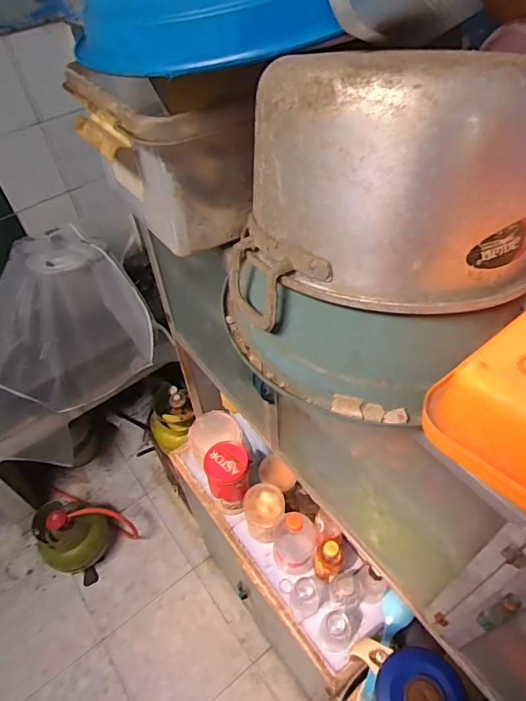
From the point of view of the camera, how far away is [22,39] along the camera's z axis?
54.26 inches

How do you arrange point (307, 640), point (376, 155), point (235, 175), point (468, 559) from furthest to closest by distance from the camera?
point (307, 640)
point (235, 175)
point (468, 559)
point (376, 155)

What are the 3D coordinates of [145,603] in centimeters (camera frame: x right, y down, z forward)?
(-44.2, 95.1, 173.8)

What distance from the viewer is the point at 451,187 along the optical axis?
0.290 meters

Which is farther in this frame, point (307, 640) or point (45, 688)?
point (45, 688)

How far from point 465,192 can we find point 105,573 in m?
2.116

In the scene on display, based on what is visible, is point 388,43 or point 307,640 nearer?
point 388,43

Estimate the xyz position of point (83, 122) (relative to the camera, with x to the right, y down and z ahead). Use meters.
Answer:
(-0.197, -0.250, 0.507)

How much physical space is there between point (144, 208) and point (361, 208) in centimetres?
30.7

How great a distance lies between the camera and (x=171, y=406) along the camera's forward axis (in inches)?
62.41

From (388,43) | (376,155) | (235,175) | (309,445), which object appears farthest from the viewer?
(309,445)

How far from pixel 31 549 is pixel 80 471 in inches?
18.45

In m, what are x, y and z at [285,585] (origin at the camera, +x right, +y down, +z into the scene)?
(0.051, 0.526, 1.034)

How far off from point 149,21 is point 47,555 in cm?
197.2

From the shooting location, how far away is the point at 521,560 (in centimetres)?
36.9

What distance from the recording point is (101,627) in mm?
1695

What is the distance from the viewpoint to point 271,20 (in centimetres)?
34.1

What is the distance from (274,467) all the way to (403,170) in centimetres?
91.4

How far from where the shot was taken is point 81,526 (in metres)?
1.816

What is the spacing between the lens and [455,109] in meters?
0.266

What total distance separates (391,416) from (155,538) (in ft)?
6.342

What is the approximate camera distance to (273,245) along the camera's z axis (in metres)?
0.369

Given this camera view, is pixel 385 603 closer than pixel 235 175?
No
